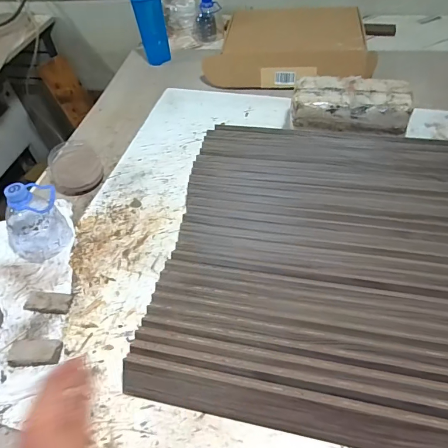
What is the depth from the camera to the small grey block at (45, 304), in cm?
56.6
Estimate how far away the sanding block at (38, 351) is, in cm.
51.6
